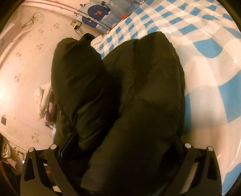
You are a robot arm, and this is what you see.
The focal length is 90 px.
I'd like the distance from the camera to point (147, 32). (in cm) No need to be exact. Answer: Approx. 30 cm.
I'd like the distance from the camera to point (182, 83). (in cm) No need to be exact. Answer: Approx. 11 cm.
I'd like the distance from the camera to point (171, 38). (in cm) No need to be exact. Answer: Approx. 18 cm.
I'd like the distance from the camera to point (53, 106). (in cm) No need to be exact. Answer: Approx. 62 cm.
